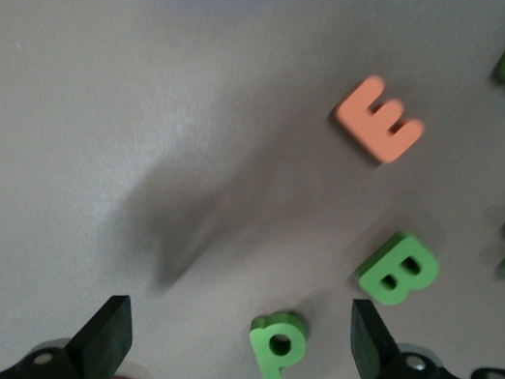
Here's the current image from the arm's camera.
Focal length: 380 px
If the orange letter at (388, 136) and the small green letter at (278, 335) were swept rightward together in the camera's view, which of the orange letter at (388, 136) or the small green letter at (278, 335) would be at the back, liable to be bumped from behind? Answer: The small green letter
If an outpainting tool extended the scene outward past the small green letter at (278, 335), away from the orange letter at (388, 136), which border would grow, right or left? Answer: Left
